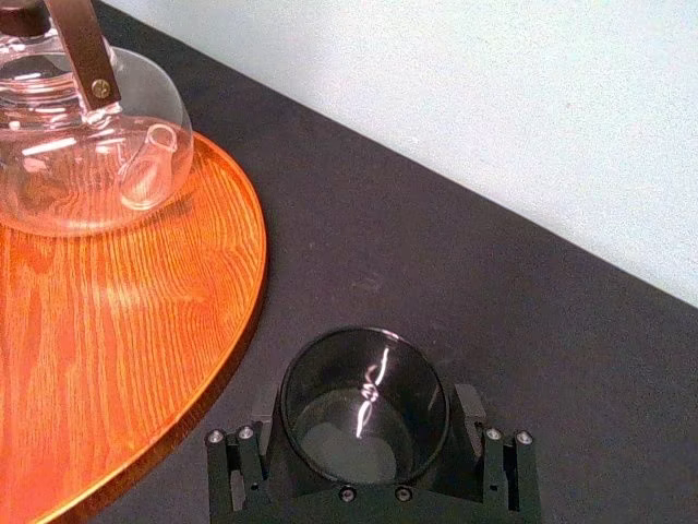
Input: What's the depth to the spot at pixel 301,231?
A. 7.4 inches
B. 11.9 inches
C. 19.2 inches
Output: B
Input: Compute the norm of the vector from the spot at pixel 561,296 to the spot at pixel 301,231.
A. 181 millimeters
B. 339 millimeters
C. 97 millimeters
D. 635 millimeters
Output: A
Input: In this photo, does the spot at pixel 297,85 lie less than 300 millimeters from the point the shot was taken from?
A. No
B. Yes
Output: A
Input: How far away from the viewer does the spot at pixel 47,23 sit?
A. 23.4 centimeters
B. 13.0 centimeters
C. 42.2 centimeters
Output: A
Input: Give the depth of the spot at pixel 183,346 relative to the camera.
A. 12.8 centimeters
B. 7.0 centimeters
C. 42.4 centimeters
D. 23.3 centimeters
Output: D
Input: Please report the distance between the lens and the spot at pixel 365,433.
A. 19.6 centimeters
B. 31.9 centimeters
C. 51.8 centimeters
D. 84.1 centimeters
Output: A
